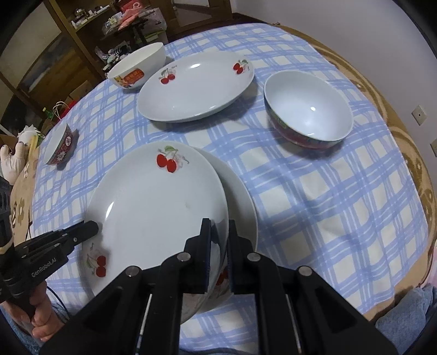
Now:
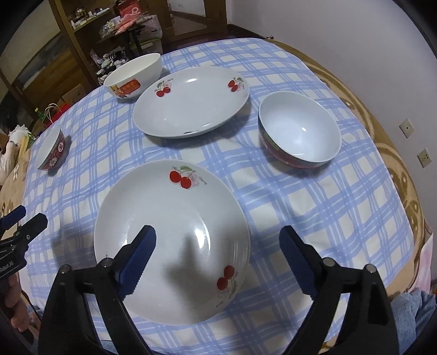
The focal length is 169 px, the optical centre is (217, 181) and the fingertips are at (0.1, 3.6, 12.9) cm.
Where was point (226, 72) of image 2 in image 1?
[230, 56]
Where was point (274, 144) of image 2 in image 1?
[281, 123]
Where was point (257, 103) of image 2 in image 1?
[263, 83]
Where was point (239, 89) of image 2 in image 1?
[244, 71]
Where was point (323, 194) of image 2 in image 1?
[336, 177]
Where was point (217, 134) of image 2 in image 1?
[223, 116]
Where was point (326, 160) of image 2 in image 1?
[338, 139]
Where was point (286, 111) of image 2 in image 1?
[293, 90]
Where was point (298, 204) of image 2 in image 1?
[310, 187]
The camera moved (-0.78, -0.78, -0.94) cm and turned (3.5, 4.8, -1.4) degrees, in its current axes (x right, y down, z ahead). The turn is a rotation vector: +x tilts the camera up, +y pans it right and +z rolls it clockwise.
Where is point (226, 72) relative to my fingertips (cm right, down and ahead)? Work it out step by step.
Same point in image 1: (230, 56)
Lens distortion: too large to triangulate
Depth by eye: about 25.7 cm
Right of the camera: about 1.5 cm
Down from the camera: about -19.5 cm
From the fingertips = (right, down, depth) - fingertips = (1.5, -19.5, 25.7) - (0.1, 3.6, 12.9) = (1.4, -23.1, 12.8) cm
Is that point where the fingertips would close? no
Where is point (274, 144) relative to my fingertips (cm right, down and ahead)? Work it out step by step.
Same point in image 1: (281, 123)
Lens distortion: small
With the camera's turn undone = (281, 123) rotated by (-3.5, -4.8, 1.4) degrees = (265, 137)
Shift in x = 265 - 274 = -9 px, too small to triangulate
Depth by eye: about 15.8 cm
Right of the camera: about 5.6 cm
Down from the camera: about -3.6 cm
From the fingertips = (right, down, depth) - fingertips = (5.6, -3.6, 15.8) - (0.1, 3.6, 12.9) = (5.5, -7.2, 2.9) cm
Is that point where the fingertips would close? no
